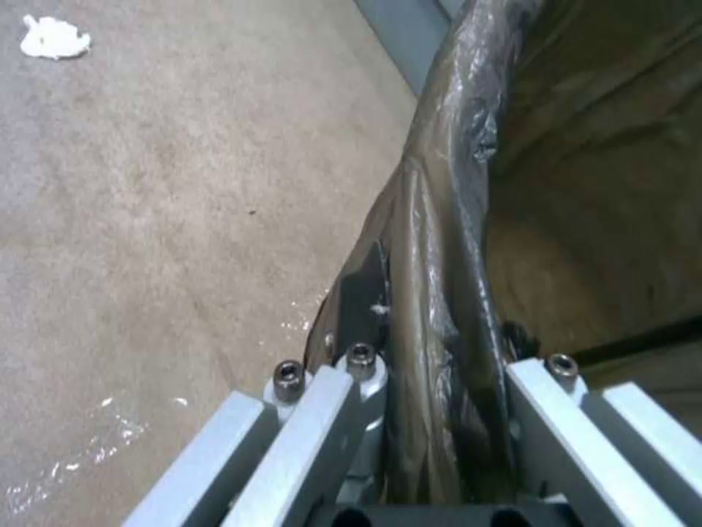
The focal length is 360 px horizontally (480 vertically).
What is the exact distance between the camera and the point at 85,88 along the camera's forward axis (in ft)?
1.771

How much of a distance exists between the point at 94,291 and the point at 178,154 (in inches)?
8.22

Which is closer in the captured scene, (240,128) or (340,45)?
(240,128)

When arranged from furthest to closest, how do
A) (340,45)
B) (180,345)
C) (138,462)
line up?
(340,45)
(180,345)
(138,462)

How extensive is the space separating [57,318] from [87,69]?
12.88 inches

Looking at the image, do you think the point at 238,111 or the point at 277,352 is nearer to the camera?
the point at 277,352

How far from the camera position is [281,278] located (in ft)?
1.804

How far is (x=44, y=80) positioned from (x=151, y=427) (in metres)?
0.424

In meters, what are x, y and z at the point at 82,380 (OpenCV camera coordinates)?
(-0.290, 0.089, 0.388)

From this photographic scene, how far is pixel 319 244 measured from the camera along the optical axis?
609 millimetres

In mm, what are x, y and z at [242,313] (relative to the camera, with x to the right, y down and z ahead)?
(-148, 45, 499)

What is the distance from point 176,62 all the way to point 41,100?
212 mm

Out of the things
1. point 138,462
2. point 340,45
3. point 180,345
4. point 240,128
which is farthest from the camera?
point 340,45

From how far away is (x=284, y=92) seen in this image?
731 mm

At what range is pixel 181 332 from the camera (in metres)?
0.451

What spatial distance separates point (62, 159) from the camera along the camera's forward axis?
479 mm

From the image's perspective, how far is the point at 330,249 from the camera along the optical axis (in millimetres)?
618

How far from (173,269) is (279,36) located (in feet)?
1.692

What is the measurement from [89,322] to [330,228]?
36.4 cm

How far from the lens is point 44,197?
449 millimetres

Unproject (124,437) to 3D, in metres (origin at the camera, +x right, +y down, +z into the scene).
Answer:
(-0.239, 0.133, 0.380)

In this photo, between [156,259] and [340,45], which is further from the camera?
[340,45]

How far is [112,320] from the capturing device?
1.393 feet
